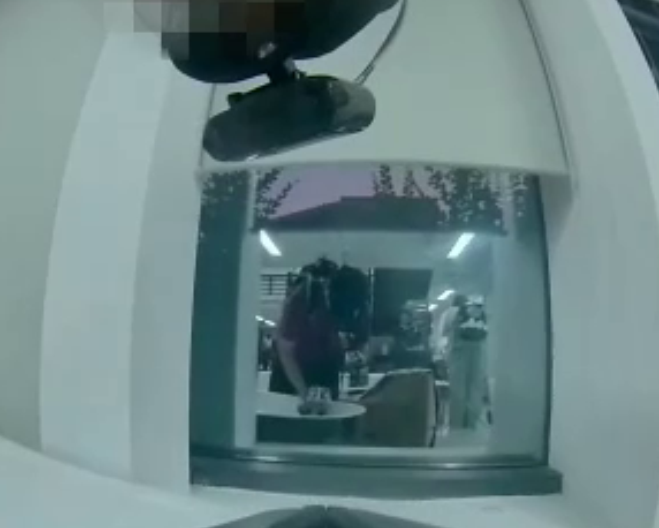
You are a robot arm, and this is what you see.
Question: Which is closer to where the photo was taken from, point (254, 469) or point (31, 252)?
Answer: Point (254, 469)

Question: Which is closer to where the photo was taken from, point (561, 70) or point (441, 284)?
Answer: Point (561, 70)

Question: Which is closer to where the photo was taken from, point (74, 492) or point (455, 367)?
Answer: Point (74, 492)

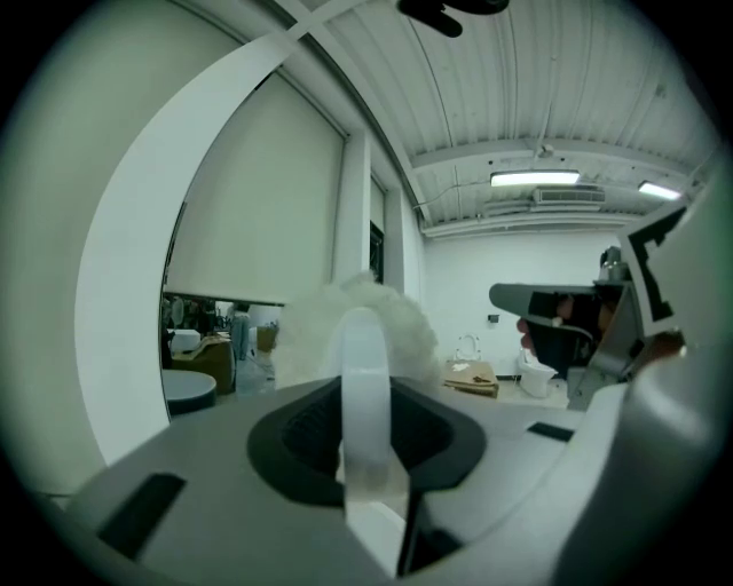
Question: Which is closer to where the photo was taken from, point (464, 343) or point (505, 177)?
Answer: Point (505, 177)

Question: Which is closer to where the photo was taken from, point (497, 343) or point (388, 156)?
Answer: Point (388, 156)

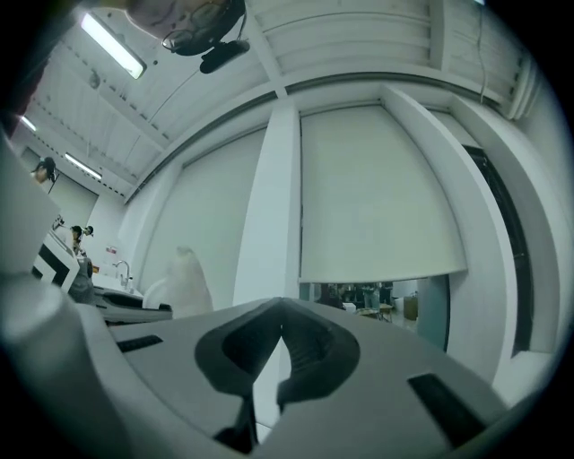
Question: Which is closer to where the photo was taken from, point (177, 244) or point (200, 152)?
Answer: Point (177, 244)

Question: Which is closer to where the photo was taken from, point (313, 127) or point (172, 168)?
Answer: Point (313, 127)

